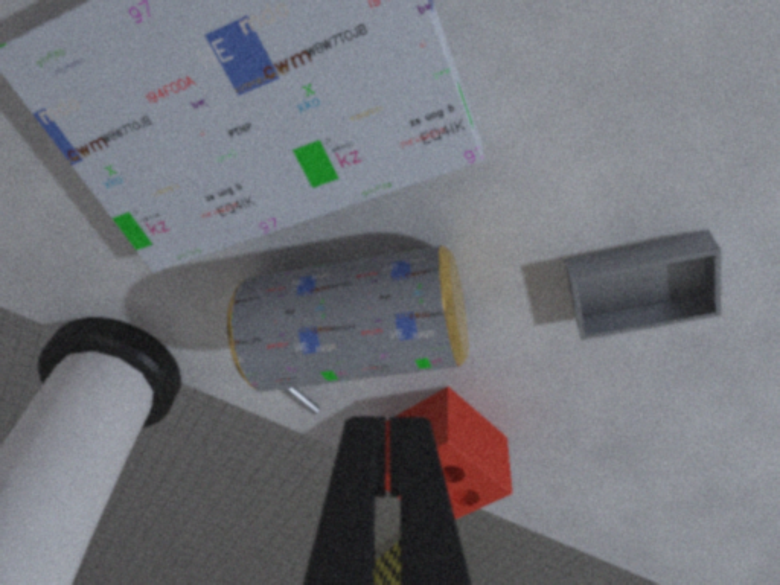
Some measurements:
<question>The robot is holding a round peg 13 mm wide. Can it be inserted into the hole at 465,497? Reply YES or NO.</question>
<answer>YES</answer>
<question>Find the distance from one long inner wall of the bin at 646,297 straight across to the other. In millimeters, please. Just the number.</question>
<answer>39</answer>
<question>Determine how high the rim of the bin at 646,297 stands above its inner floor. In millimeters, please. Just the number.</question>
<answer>17</answer>
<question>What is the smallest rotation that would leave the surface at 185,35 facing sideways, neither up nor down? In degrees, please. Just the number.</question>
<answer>90</answer>
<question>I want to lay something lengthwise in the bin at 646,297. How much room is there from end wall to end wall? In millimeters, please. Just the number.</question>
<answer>70</answer>
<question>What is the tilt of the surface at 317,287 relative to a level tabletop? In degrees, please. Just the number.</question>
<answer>75</answer>
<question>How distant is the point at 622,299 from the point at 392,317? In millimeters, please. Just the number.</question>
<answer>144</answer>
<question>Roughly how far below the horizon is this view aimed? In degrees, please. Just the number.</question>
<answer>53</answer>
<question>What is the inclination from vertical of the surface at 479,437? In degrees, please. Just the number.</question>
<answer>0</answer>
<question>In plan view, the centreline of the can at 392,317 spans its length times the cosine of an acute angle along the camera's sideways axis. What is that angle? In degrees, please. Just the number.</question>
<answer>14</answer>
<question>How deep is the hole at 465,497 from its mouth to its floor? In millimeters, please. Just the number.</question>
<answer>6</answer>
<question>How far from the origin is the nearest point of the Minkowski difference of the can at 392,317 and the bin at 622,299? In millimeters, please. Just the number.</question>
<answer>60</answer>
